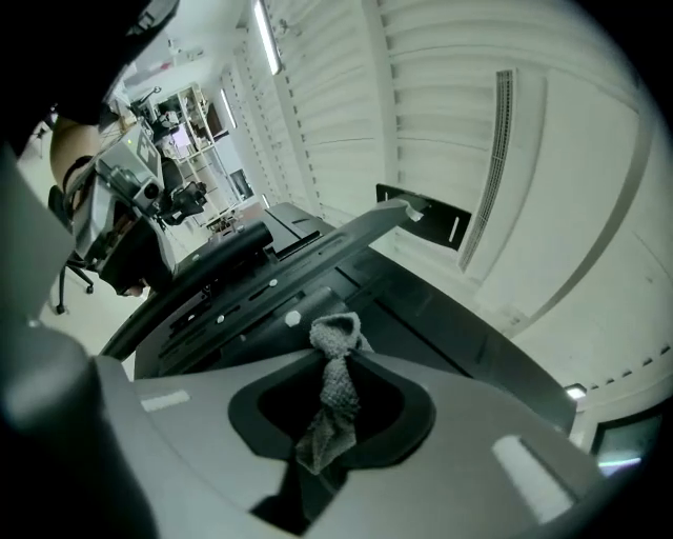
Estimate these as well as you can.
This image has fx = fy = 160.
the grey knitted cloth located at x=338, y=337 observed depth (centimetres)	9.8
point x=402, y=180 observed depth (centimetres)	141.8
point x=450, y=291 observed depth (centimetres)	167.4
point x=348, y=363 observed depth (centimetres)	9.1
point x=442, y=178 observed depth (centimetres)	109.0
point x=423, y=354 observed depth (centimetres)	20.1
